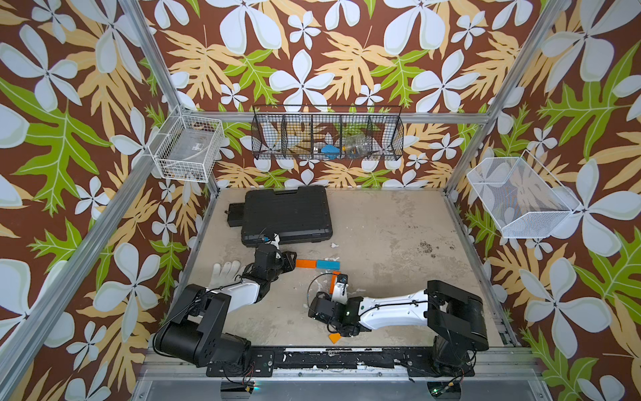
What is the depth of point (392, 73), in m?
0.843
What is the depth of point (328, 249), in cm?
101.8
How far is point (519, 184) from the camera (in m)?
0.826
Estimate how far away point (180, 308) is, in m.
0.463
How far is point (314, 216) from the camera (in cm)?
103.2
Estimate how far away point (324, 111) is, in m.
0.952
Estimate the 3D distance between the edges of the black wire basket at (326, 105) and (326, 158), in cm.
21.0
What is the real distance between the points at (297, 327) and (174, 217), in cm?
61.5
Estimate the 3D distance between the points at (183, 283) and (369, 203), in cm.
88.0
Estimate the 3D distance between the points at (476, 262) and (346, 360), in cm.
68.5
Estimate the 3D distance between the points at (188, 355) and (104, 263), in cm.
38.4
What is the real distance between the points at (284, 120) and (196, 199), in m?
0.535
